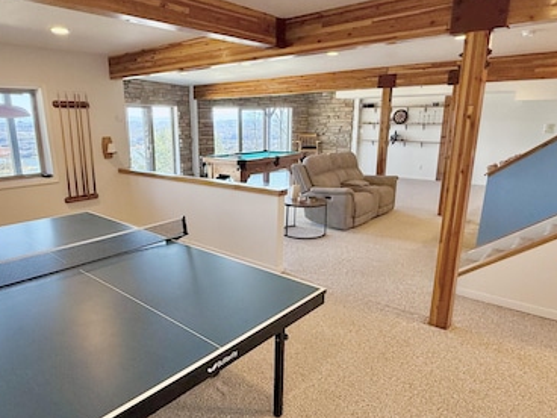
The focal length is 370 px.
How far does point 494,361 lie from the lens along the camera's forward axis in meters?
2.71

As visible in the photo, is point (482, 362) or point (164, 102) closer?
point (482, 362)

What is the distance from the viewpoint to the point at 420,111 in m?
10.5

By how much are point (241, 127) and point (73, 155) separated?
6.18 m

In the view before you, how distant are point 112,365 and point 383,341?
219 cm

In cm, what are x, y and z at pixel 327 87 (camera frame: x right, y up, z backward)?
(93, 246, -768)

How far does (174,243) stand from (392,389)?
174cm

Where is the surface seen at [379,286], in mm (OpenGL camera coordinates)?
(997, -813, -3847)

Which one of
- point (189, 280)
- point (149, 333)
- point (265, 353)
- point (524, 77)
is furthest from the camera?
point (524, 77)

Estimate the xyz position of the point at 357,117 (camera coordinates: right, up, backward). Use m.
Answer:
(2.28, 2.71, -11.39)

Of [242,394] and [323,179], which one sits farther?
[323,179]

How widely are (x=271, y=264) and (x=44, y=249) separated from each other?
7.51ft

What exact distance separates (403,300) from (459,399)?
1295mm

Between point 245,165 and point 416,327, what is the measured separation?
5.24m

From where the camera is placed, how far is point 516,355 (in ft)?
9.17

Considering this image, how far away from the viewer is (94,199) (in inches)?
205

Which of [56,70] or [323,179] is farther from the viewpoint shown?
[323,179]

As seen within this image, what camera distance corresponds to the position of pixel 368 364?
2.59 meters

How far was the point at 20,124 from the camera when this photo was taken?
445 cm

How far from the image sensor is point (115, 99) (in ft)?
17.2

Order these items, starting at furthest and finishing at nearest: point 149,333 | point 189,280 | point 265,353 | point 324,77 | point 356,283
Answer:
point 324,77, point 356,283, point 265,353, point 189,280, point 149,333

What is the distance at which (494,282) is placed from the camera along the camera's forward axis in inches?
141

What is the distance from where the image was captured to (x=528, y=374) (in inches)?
101
